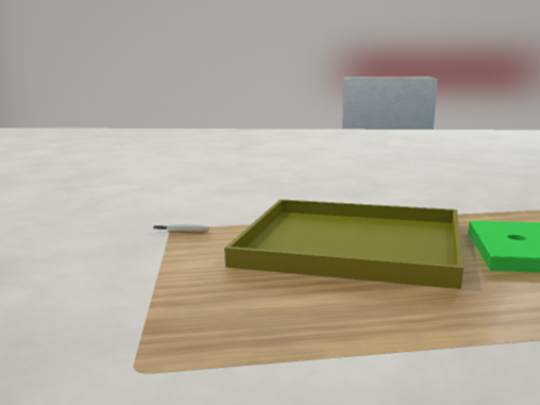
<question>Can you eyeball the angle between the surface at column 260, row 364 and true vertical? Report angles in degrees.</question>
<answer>88</answer>
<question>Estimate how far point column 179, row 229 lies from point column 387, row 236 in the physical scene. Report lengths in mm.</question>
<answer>183</answer>
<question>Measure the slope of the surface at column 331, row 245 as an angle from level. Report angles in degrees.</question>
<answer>0</answer>
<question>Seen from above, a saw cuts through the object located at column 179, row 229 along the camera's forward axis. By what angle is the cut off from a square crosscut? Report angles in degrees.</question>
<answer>10</answer>
